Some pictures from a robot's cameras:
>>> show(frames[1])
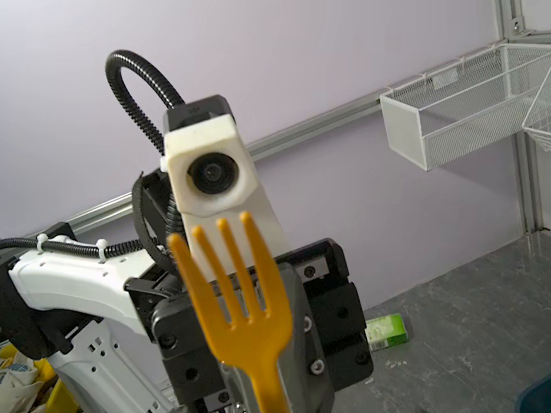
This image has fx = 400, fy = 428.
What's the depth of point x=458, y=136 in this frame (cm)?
62.4
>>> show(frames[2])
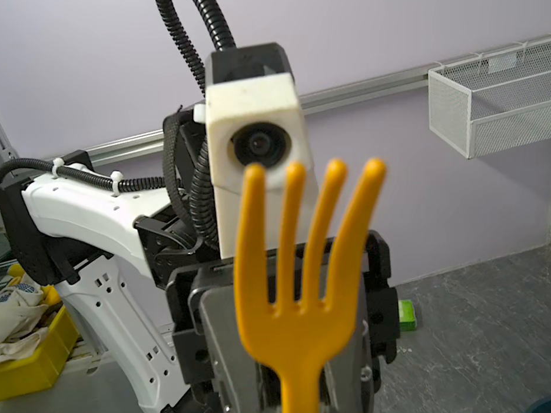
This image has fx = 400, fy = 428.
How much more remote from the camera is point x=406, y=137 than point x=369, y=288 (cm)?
55.6
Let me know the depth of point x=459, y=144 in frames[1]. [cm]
62.8
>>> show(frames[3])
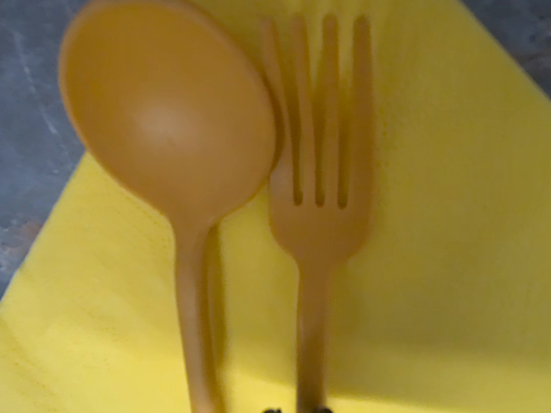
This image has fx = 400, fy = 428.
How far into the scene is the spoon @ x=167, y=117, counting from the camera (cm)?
7.5
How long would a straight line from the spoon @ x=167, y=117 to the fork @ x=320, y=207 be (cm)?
3.5
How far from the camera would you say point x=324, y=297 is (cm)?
9.0
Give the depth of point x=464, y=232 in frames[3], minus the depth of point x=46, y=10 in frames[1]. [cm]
-55.6
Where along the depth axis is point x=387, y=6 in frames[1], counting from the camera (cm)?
70.5
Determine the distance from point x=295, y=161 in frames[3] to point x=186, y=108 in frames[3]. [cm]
2.4
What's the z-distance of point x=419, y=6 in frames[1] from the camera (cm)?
71.3
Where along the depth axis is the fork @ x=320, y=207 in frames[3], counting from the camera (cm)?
8.4
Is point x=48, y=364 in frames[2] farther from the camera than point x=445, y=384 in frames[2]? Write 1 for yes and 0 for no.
1
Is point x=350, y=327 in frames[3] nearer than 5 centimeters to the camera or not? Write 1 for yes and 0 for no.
0
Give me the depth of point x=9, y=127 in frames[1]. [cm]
68.1
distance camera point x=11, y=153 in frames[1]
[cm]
69.3
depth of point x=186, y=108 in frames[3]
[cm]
7.4
